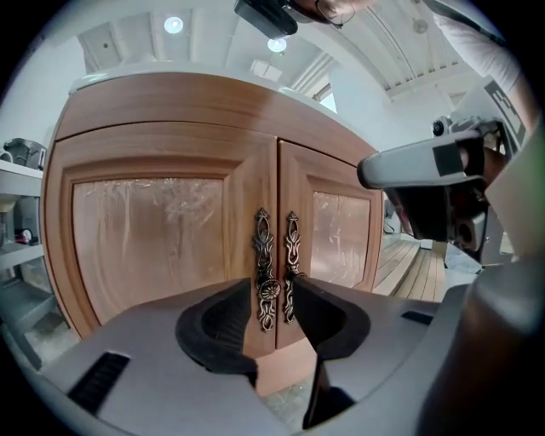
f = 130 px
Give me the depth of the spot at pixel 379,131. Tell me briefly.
Somewhere near 185.1 cm.
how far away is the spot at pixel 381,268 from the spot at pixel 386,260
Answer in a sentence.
That's roughly 24.3 cm.
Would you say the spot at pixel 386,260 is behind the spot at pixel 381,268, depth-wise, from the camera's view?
yep
